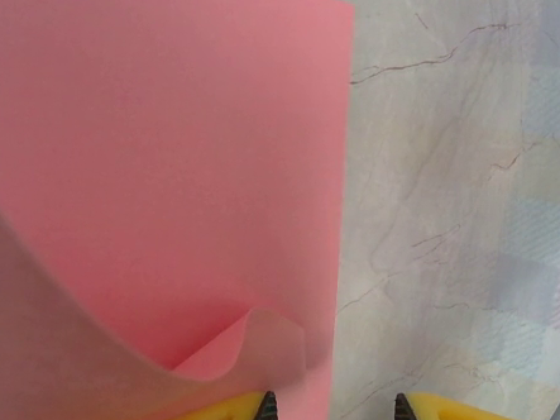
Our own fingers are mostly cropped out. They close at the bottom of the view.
**What's the left-right separation from the fingertips to the paper @ (161, 153)? I need it in inches.**
left 0.9 inches

**My camera shows the paper @ (161, 153); should I move up or down in this frame to point straight at it?**
up

